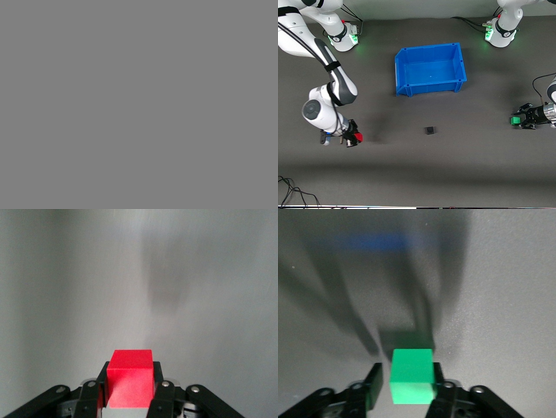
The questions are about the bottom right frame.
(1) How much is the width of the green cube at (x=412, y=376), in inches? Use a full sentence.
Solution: For the green cube at (x=412, y=376), the width is 1.4 in.
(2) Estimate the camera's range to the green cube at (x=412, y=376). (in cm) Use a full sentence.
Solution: In camera coordinates, the green cube at (x=412, y=376) has a depth of 13.6 cm.
